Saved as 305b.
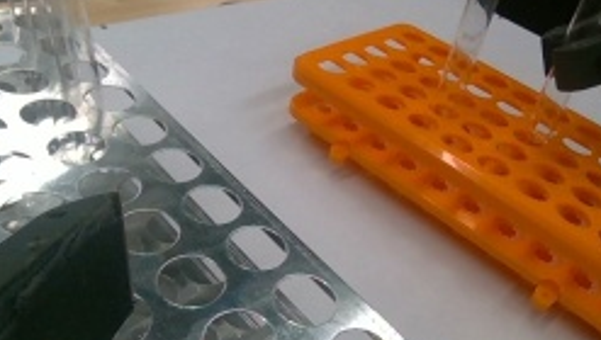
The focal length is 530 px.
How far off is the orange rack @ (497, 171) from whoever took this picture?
roughly 0.272 m
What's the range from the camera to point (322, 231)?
roughly 0.278 m
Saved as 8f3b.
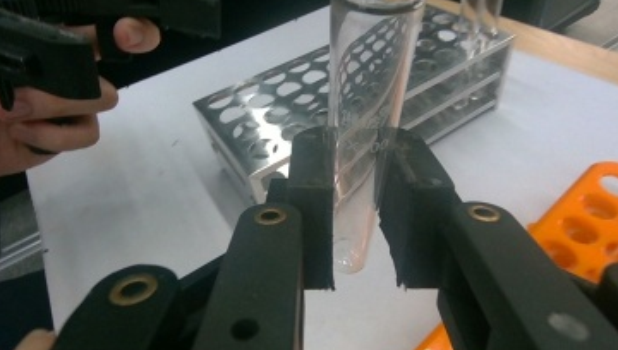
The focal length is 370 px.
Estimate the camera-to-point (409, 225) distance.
roughly 0.078 m
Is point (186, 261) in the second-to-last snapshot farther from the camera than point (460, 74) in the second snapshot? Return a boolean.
false
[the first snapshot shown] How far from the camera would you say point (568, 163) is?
roughly 0.288 m
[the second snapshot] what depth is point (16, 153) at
roughly 0.244 m
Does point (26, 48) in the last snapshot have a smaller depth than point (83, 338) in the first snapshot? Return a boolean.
false
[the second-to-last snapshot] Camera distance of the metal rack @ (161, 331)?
roughly 0.136 m
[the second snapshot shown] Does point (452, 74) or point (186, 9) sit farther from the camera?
point (452, 74)
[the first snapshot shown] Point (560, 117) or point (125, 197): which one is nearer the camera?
point (125, 197)
